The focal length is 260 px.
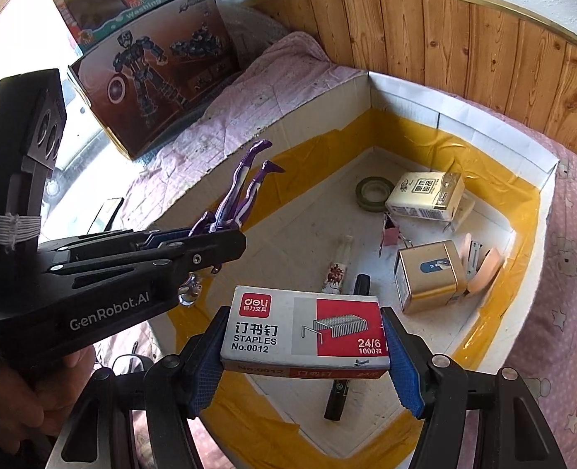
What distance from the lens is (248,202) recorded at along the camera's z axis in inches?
6.41

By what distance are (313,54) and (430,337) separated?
66.3 centimetres

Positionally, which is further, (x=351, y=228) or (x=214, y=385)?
(x=351, y=228)

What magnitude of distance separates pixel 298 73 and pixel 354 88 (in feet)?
1.219

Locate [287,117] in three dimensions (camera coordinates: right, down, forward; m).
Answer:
(-0.002, -0.103, 0.209)

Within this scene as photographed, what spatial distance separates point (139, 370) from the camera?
230mm

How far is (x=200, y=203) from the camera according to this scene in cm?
20.1

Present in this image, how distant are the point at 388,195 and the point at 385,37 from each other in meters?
0.401

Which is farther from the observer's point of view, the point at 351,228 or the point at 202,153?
the point at 202,153

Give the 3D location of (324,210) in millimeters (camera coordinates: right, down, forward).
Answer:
(42, -28, 294)

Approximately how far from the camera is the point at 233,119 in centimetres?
49.0

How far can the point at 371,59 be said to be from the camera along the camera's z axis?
462 millimetres

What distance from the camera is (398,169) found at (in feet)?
0.961

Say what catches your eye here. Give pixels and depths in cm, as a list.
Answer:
- cardboard box (463,117): 17.8 cm

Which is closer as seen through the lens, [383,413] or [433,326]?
[383,413]

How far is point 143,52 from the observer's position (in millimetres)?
436

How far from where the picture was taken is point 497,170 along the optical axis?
0.183 meters

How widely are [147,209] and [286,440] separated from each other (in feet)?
1.364
